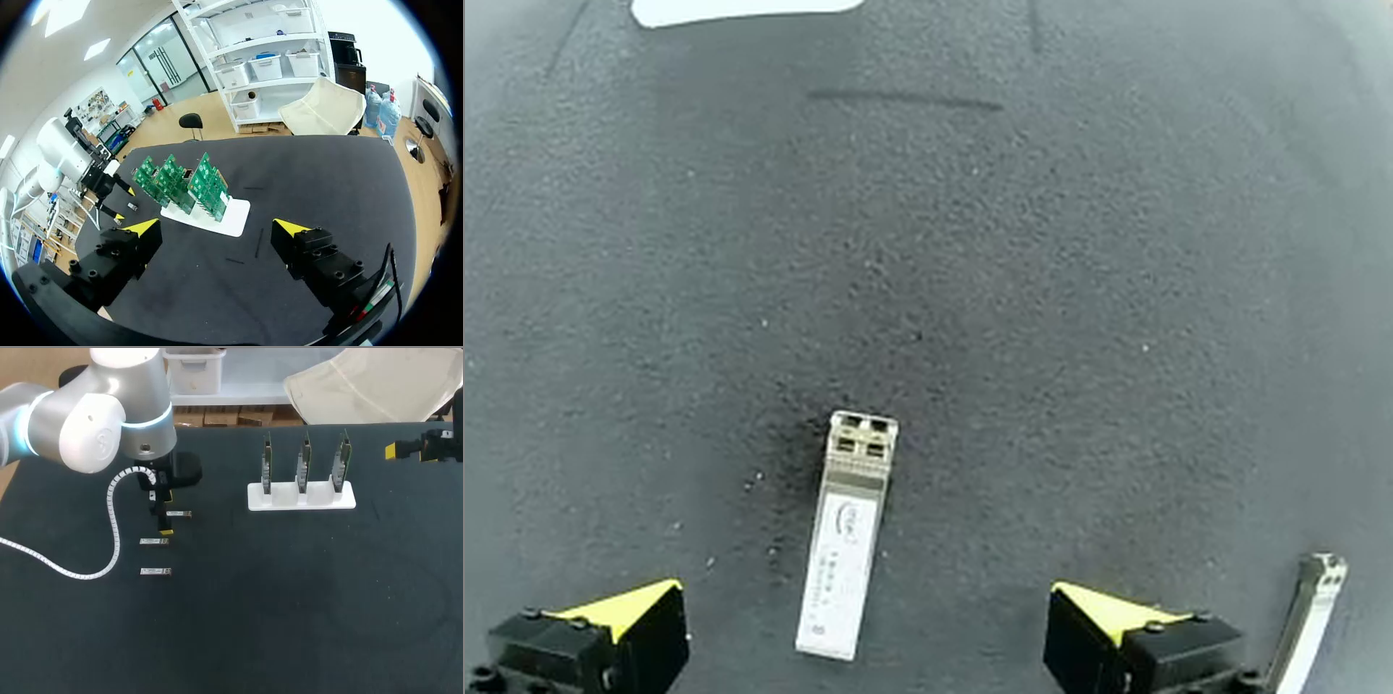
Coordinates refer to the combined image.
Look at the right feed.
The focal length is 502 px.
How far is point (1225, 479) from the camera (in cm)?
11.0
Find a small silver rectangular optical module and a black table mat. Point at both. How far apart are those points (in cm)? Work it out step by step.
Small silver rectangular optical module: pixel (841, 541), depth ≈ 10.7 cm
Black table mat: pixel (1081, 255), depth ≈ 11.4 cm
Gap across the image ≈ 9.0 cm
Depth gap = 11.4 − 10.7 = 0.7 cm
Straight-line distance = √(gap across the image² + depth gap²) = √(9.0² + 0.7²) = 9.0 cm
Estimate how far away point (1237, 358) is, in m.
0.111
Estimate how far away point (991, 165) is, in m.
0.116
